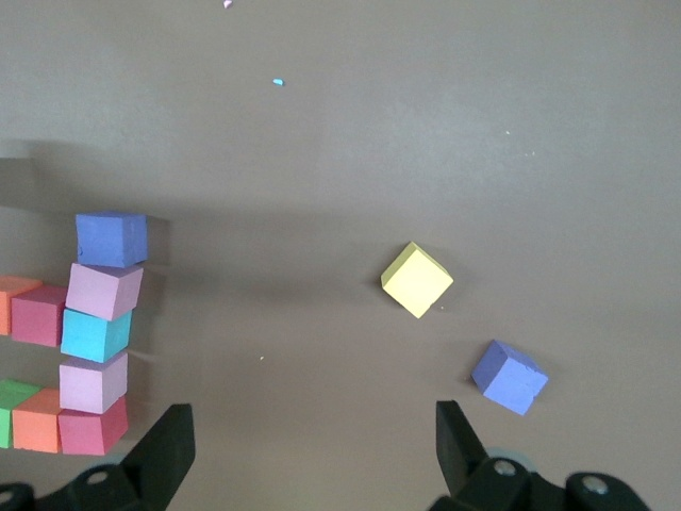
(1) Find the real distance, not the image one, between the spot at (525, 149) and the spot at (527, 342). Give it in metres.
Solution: distance from the spot at (525, 149) to the spot at (527, 342) is roughly 0.253 metres
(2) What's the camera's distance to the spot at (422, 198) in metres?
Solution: Along the camera's viewing axis, the spot at (422, 198) is 0.524 metres out.
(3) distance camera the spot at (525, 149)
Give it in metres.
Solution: The estimated depth of the spot at (525, 149) from the camera is 0.506 metres.
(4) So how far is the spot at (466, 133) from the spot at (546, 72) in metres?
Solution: The estimated distance from the spot at (546, 72) to the spot at (466, 133) is 0.115 metres.
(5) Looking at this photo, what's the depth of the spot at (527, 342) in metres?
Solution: From where the picture was taken, the spot at (527, 342) is about 0.553 metres away.
